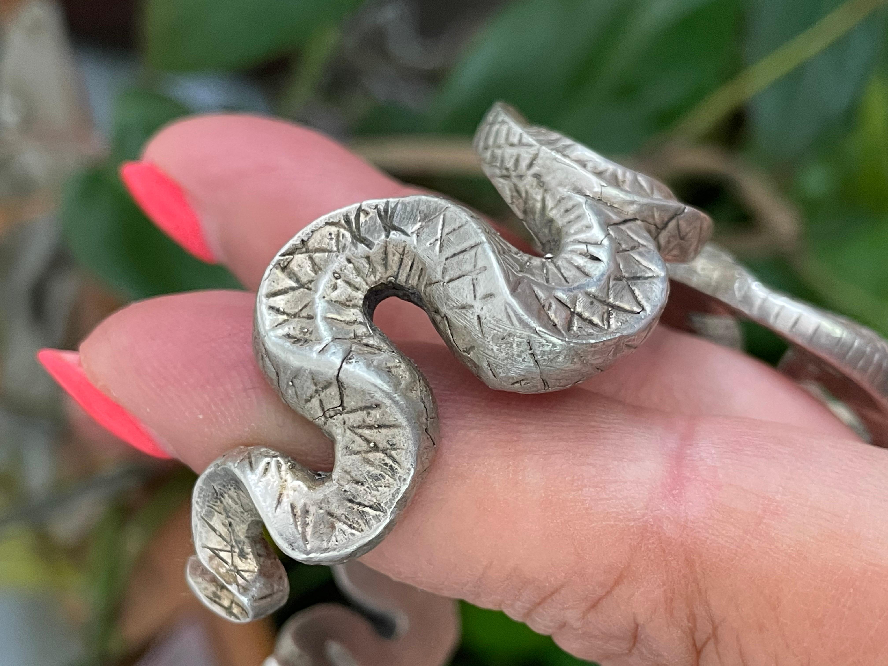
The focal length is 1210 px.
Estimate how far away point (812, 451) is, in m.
0.10
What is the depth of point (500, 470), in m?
0.10
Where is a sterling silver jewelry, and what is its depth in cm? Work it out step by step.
Pixel: (468, 313)
Opposite edges: (187, 569), (624, 168)
Apparent size = sqrt((624 - 187)^2 + (569 - 168)^2) = 593 px
True size: about 4.5 cm
Depth = focal length * true size / apparent size = 1210 * 4.5 / 593 = 9.2 cm
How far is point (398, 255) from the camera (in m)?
0.09
